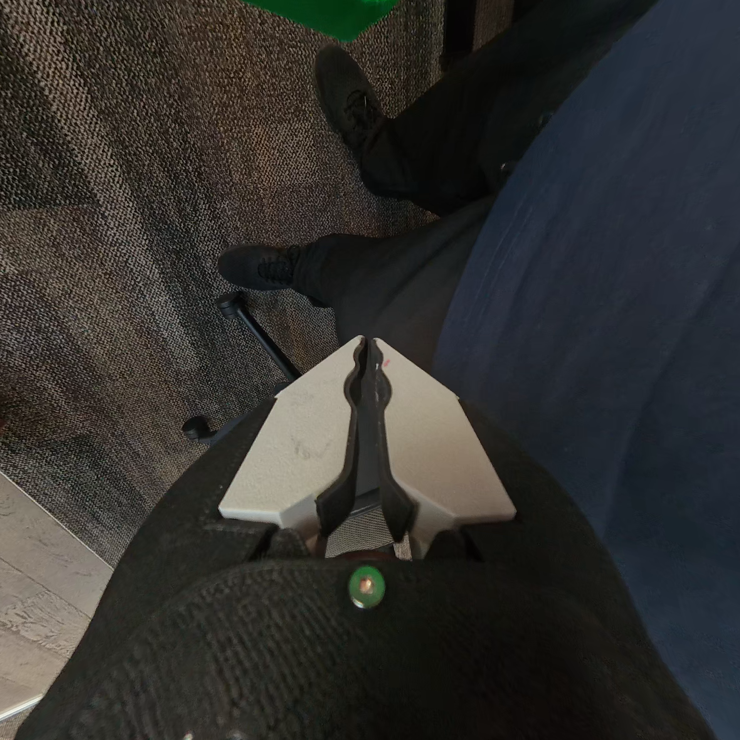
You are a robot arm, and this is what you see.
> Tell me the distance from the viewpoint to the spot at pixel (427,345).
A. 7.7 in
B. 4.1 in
A
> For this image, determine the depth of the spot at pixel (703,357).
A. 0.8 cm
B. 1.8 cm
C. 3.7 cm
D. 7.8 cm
D
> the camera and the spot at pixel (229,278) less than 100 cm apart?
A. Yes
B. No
A
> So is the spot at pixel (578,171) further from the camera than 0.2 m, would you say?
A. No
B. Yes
A
